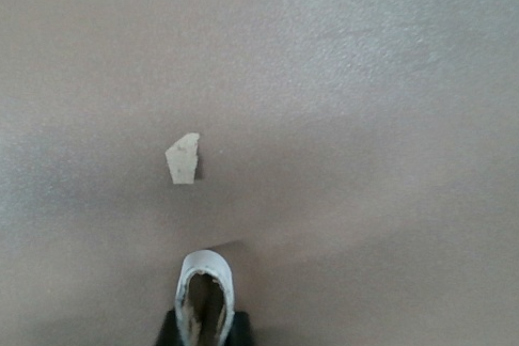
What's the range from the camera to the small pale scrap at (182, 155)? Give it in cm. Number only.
14.3
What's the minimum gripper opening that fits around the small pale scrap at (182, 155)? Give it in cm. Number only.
1.1
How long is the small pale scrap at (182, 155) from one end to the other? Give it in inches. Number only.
0.6
